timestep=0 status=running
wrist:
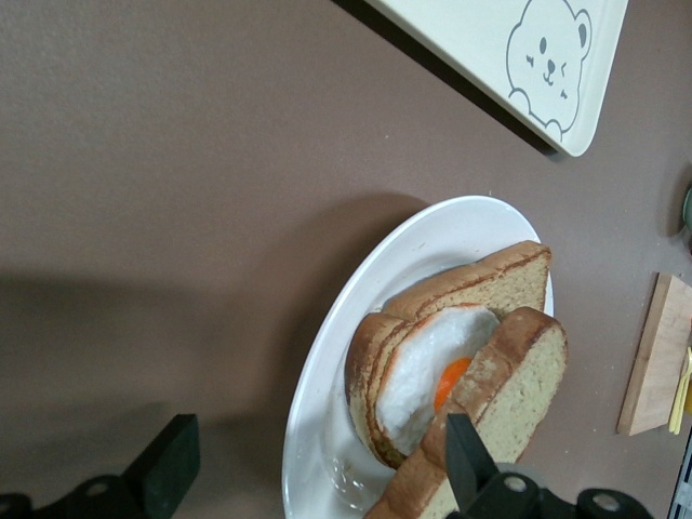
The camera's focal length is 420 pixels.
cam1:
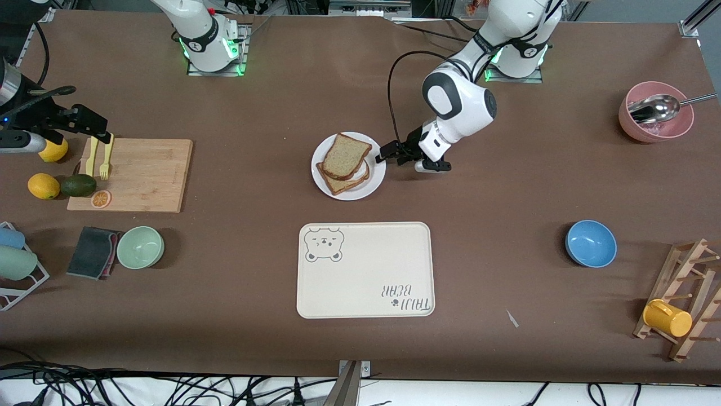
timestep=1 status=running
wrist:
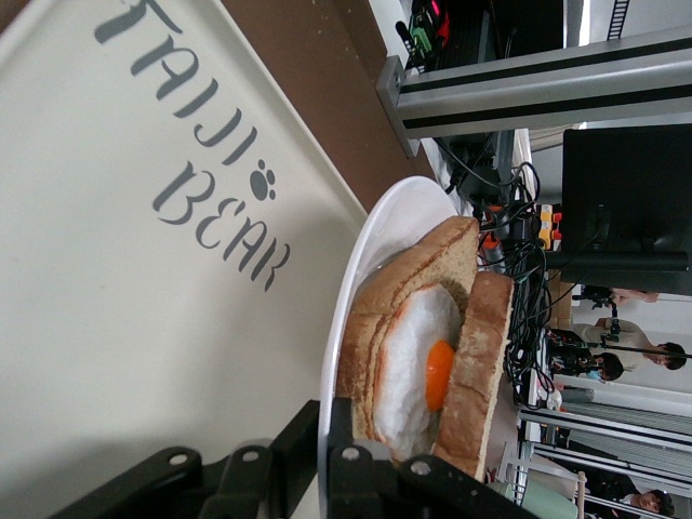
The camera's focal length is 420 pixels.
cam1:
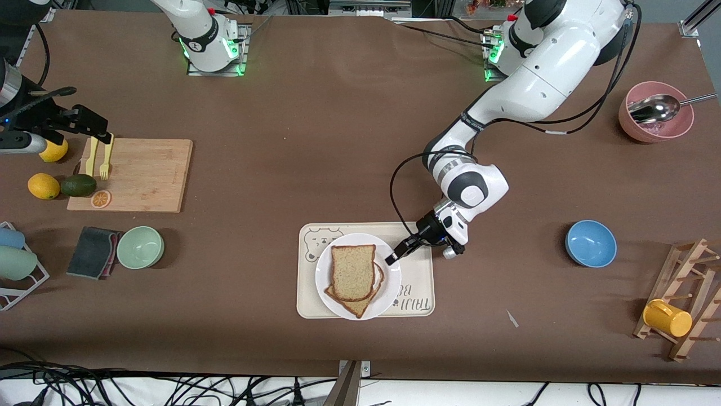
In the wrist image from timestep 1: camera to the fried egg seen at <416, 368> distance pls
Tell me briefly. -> Roughly 18cm.
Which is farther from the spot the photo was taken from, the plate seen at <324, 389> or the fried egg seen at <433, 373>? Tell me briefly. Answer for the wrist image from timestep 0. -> That would be the fried egg.
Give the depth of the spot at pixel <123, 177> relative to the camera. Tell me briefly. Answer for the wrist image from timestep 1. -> Close to 14cm.
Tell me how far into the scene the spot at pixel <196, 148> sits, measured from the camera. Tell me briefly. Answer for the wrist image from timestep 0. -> Close to 15cm.
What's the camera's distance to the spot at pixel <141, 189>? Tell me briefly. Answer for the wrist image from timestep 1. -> Around 15cm.
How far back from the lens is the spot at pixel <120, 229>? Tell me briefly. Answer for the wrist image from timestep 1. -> I'd estimate 14cm.
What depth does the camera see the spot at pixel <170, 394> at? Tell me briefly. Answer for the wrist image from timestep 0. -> Depth: 16cm.
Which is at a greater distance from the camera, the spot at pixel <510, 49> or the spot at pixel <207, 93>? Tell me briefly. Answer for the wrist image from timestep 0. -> The more distant is the spot at pixel <510, 49>.
